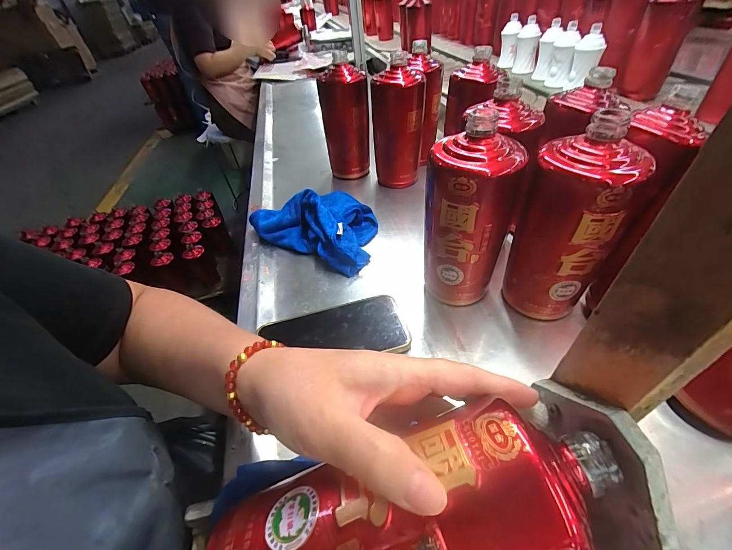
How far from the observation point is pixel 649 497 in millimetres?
140

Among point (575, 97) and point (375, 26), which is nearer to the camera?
point (575, 97)

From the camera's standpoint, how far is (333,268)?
0.430 m

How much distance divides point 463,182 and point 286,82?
1.140 metres

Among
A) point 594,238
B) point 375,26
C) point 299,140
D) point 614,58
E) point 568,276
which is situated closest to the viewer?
point 594,238

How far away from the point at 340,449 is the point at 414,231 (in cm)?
38.5

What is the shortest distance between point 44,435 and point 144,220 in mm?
1395

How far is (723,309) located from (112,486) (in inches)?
11.97

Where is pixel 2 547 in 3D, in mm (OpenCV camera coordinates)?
(-157, 117, 139)

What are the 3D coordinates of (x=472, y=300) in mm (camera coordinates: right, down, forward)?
(122, 29, 371)

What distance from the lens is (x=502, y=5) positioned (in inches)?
38.22

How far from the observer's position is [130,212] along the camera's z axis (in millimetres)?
1344

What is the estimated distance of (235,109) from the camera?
140.4 centimetres

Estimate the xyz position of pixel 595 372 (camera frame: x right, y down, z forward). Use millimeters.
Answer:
(121, 51, 171)

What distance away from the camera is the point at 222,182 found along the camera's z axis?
192.9cm

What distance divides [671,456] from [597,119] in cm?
26.6

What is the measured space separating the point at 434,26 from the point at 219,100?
1.005 metres

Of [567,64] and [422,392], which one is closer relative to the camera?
[422,392]

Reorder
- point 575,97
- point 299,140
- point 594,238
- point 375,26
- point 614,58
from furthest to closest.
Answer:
point 375,26 → point 299,140 → point 614,58 → point 575,97 → point 594,238

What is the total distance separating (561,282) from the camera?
0.306 meters

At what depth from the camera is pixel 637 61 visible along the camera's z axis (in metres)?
0.658

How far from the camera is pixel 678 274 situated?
12.1 cm
